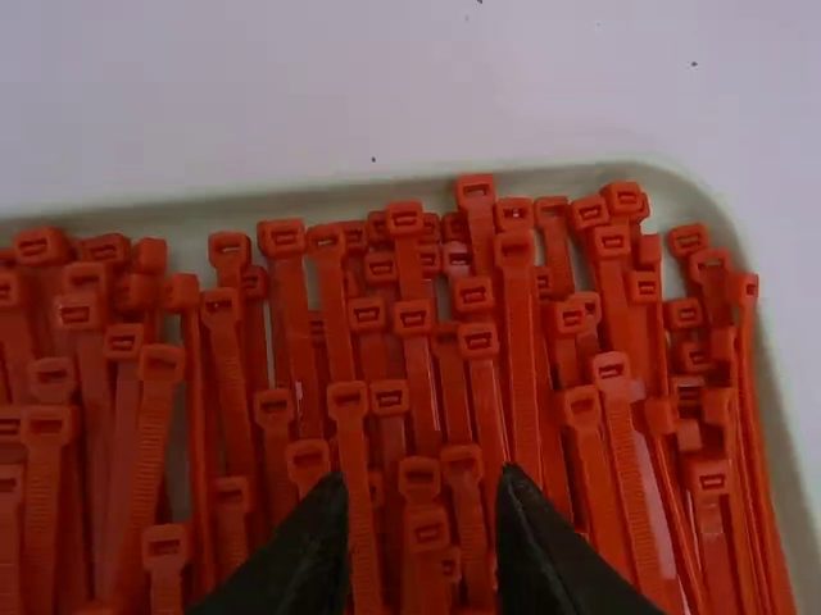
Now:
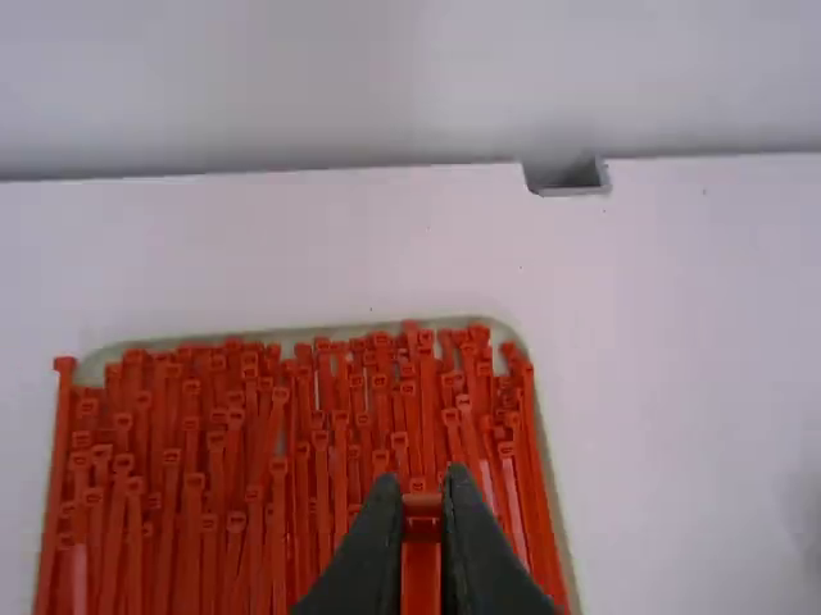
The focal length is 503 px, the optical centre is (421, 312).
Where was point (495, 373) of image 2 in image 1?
[664, 296]
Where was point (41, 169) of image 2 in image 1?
out of view
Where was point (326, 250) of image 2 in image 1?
[273, 26]
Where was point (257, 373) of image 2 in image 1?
[98, 316]
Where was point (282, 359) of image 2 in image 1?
[172, 275]
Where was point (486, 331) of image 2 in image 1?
[641, 198]
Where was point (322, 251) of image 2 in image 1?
[264, 29]
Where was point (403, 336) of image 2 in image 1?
[457, 213]
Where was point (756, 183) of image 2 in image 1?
out of view
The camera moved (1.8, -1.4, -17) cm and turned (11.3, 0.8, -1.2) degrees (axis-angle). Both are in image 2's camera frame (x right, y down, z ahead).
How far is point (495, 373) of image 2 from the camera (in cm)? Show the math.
Same point in image 1: (664, 296)
Lens distortion: small
Without the rotation = (664, 296) rotated by (-11.3, -0.8, 1.2) degrees = (658, 401)
Parallax in x = 658 − 495 = 163 px
Pixels from centre = 658 − 421 = 237 px
Depth = (focal length × move right − pixels from centre × move ahead) ÷ parallax = (503 × 1.8 − 237 × (-17)) ÷ 163 = (905.4 − (-4029)) ÷ 163 = 4934.4 ÷ 163 = 30.3 cm
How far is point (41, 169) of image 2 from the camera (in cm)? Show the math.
Same point in image 1: out of view, so can't triangulate
Depth by eye ≈ 33.8 cm
